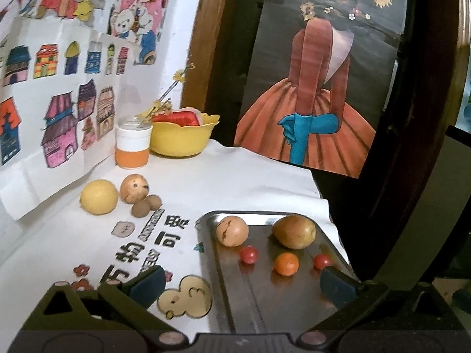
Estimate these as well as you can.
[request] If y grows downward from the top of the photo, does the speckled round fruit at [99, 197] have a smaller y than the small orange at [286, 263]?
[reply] yes
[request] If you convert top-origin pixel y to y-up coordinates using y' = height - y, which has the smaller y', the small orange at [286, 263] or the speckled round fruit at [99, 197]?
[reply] the small orange
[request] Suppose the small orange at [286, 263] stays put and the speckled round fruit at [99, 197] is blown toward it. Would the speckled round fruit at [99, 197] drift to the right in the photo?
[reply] yes
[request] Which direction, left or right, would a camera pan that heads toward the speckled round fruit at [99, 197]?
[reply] left
